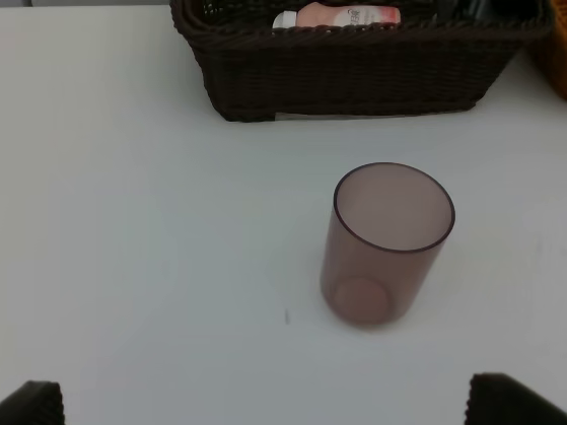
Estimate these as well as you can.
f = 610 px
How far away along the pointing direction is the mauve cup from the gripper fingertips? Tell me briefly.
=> Estimated 26.6 cm.
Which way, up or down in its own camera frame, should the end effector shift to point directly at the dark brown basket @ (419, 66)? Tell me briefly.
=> The answer is up.
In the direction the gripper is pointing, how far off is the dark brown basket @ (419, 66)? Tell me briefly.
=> Roughly 40.5 cm.
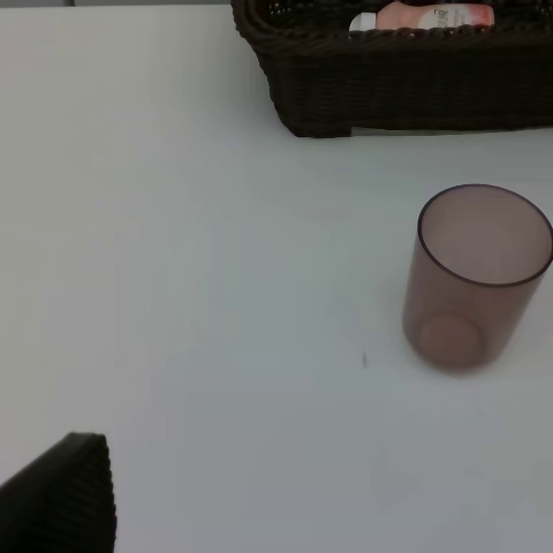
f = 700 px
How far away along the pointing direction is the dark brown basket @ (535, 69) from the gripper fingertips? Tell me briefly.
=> Estimated 40.2 cm.
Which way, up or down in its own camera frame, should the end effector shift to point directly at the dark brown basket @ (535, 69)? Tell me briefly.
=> The answer is up.
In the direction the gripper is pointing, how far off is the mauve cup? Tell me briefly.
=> Roughly 26.3 cm.
